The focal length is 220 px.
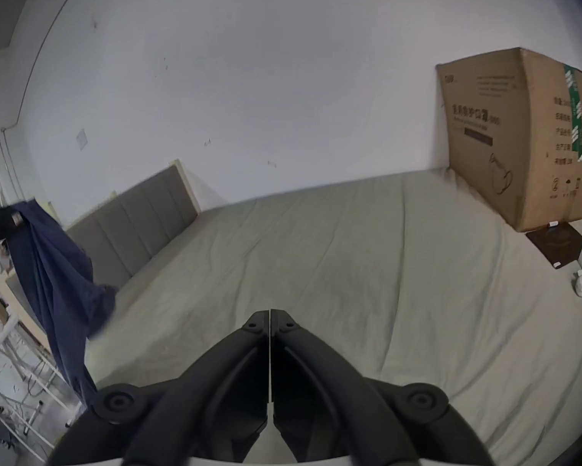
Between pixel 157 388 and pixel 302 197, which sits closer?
pixel 157 388

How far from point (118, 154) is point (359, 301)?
1.874m

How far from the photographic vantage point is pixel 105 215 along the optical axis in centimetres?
72.0

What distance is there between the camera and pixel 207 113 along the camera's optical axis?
3.330 feet

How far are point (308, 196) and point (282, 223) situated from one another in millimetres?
239

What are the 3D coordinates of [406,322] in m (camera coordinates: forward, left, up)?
(0.366, -0.226, -0.173)

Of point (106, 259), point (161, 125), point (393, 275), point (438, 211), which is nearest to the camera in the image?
point (393, 275)

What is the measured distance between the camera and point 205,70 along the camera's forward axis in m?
0.874

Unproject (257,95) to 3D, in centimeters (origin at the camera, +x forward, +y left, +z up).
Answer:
(92.5, 15.1, 68.1)

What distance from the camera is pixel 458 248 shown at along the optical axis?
465mm

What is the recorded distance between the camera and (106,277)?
2.286ft

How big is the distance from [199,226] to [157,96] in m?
0.871

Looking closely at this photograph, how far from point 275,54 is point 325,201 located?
74.0 cm

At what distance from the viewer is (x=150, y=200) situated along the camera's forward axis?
0.973 metres

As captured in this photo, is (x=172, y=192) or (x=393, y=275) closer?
(x=393, y=275)

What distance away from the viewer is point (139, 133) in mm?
1140

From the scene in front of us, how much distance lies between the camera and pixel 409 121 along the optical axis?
85.0 cm

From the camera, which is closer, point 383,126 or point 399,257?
point 399,257

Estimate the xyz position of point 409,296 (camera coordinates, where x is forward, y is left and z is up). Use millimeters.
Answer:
(412, -255, -136)

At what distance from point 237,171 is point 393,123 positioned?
2.861ft

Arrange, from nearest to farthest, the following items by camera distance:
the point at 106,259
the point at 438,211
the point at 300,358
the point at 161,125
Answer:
1. the point at 300,358
2. the point at 438,211
3. the point at 106,259
4. the point at 161,125

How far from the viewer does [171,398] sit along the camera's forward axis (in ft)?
0.146
